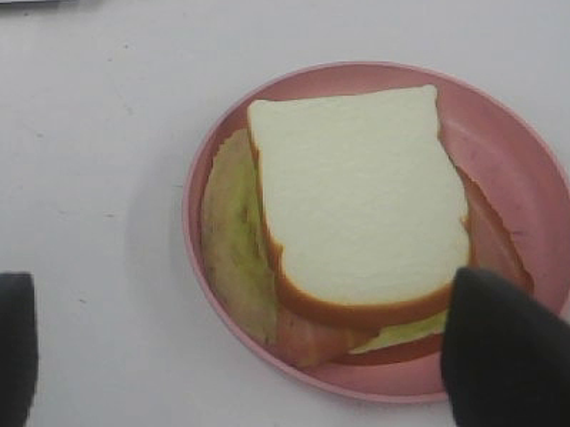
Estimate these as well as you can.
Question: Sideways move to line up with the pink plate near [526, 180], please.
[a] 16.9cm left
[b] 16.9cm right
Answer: b

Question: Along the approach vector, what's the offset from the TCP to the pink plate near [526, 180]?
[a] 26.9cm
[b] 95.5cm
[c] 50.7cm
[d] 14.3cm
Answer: a

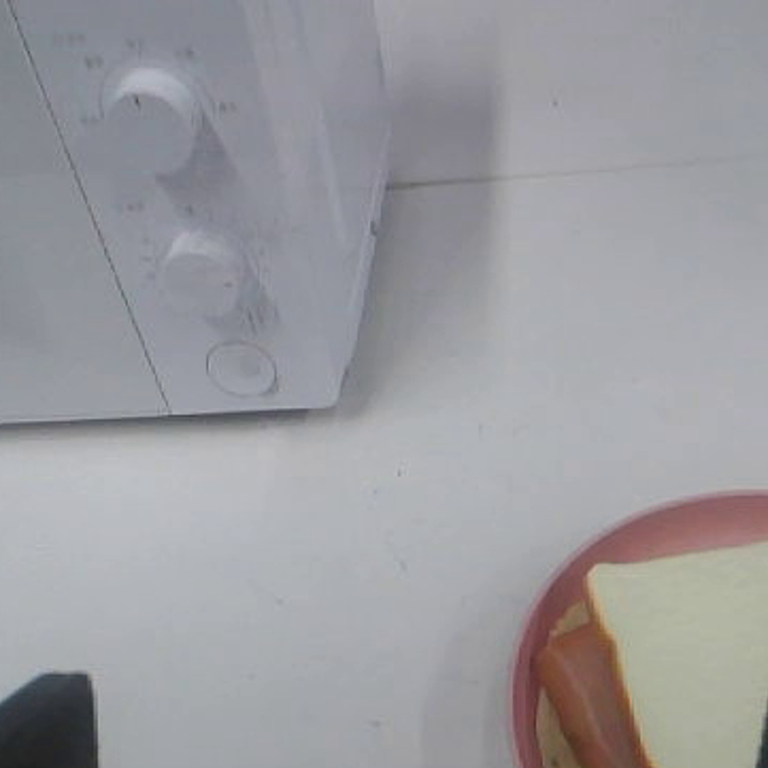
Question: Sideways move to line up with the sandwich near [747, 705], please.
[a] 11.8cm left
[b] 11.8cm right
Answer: b

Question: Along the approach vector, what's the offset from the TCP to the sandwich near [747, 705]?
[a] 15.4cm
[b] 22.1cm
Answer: b

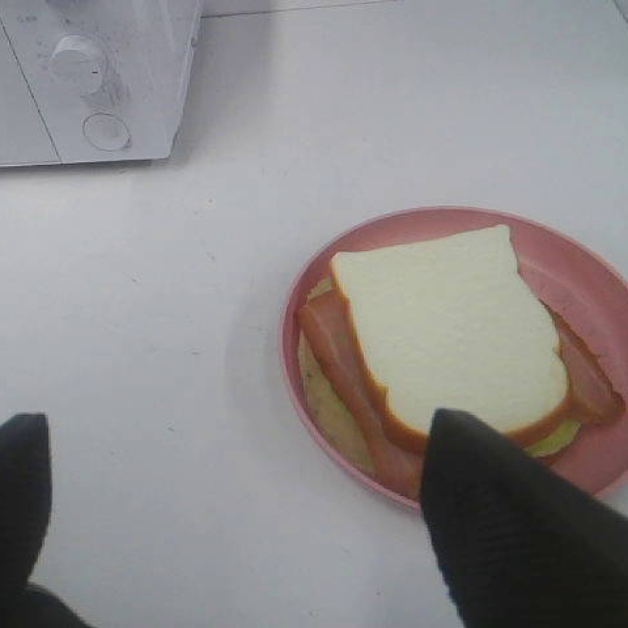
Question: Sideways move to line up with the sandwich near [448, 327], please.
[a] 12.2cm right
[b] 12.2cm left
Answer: a

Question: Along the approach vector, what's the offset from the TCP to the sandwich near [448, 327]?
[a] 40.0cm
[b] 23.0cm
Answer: b

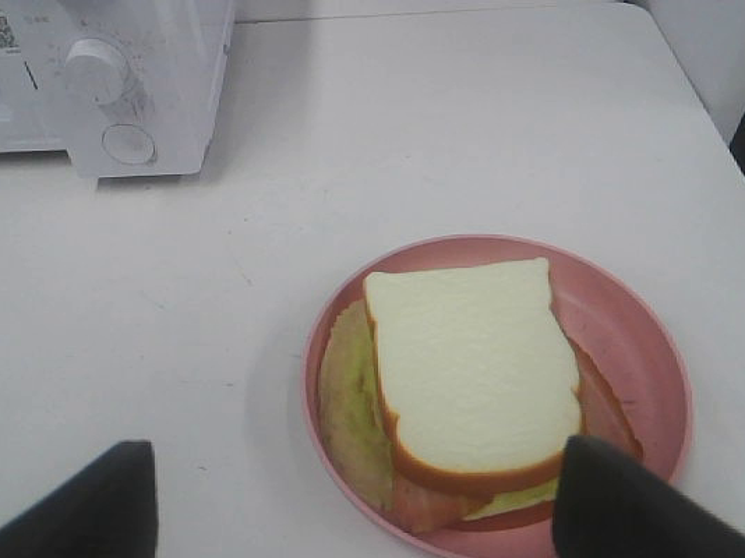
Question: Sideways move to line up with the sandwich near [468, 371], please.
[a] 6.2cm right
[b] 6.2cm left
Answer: a

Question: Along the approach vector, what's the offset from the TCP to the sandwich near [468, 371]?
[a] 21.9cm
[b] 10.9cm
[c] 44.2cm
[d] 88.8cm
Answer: a

